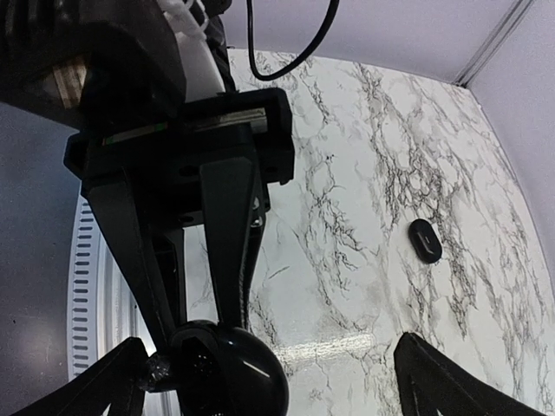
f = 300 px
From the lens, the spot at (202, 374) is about 3.5 in away.
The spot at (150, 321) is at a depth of 3.8 in.
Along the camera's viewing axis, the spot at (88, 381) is 2.4 in out.
